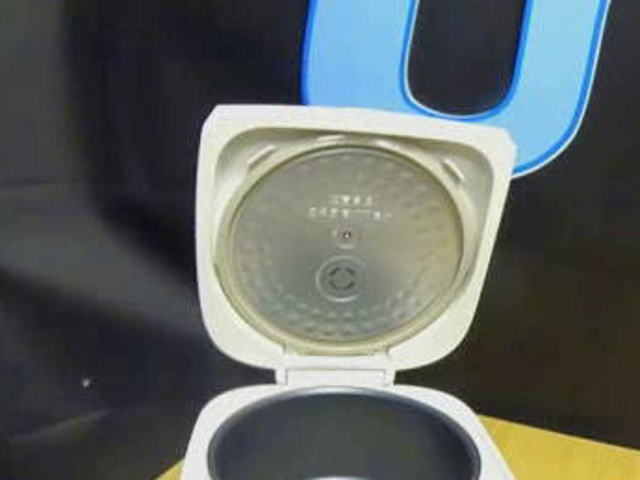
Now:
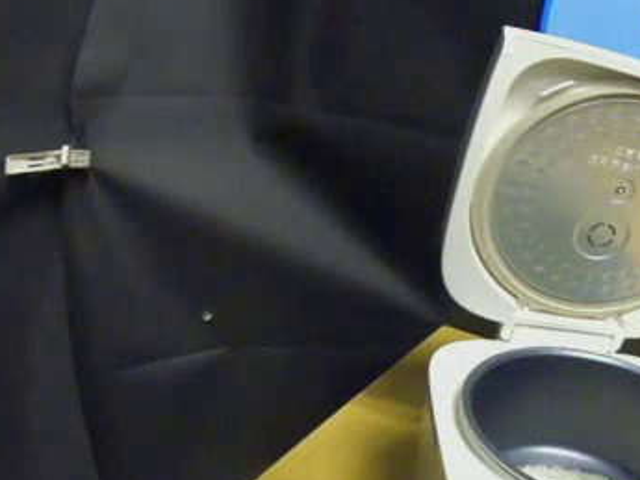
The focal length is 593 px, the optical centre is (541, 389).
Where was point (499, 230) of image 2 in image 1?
[247, 287]
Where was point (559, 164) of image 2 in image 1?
[281, 221]
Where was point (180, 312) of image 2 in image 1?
[61, 381]
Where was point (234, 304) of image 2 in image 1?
[103, 369]
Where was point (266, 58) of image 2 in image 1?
[97, 145]
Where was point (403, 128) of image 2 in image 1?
hidden
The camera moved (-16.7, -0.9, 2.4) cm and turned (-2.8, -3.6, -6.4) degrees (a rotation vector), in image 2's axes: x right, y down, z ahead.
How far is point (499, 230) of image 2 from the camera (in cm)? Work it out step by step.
Same point in image 1: (247, 287)
Lens distortion: too large to triangulate
Depth by eye ~ 41.7 cm
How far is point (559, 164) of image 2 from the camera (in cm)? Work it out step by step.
Same point in image 1: (281, 221)
Lens distortion: too large to triangulate
Depth by eye ~ 38.9 cm
